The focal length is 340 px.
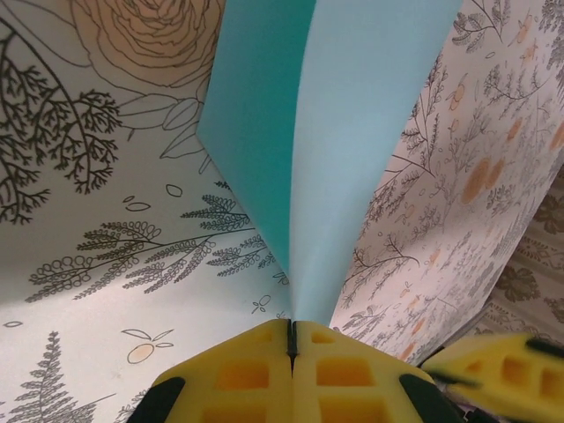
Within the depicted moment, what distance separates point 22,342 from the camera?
85 mm

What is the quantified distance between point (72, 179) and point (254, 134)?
4.2cm

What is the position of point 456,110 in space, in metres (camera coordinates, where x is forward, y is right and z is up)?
(0.187, 0.094, 0.056)

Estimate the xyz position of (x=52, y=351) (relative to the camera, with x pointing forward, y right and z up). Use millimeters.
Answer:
(91, -62, -37)

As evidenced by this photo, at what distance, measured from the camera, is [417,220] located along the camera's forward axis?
0.22 meters

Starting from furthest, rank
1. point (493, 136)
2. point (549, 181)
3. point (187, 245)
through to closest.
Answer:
point (549, 181) > point (493, 136) > point (187, 245)

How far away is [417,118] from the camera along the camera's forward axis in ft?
0.54

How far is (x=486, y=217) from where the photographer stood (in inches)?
13.24

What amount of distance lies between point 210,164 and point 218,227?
23 millimetres

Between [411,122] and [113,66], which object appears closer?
[113,66]

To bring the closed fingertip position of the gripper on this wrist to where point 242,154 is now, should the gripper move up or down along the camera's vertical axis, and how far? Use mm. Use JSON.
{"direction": "up", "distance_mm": 48}

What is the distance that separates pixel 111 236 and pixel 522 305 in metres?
0.71

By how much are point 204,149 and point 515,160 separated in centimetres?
32.5

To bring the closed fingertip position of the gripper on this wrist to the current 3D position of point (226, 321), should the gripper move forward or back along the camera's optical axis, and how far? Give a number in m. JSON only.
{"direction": "forward", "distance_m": 0.042}

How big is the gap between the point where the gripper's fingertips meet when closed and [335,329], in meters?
0.13

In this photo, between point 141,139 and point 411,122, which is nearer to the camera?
point 141,139

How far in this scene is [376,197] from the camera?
0.17 m

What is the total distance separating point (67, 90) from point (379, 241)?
166 millimetres

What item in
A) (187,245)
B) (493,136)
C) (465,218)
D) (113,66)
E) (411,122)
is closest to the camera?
(113,66)

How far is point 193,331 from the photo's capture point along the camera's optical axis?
0.12 meters

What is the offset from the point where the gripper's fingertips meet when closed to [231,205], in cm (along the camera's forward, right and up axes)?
(1.6, -1.9, 3.6)

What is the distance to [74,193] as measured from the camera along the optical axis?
0.254 ft

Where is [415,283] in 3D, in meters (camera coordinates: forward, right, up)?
(0.277, 0.105, -0.058)

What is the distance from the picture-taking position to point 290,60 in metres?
0.07

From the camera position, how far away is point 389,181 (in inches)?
6.78

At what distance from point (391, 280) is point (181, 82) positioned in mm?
200

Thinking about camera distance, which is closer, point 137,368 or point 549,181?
point 137,368
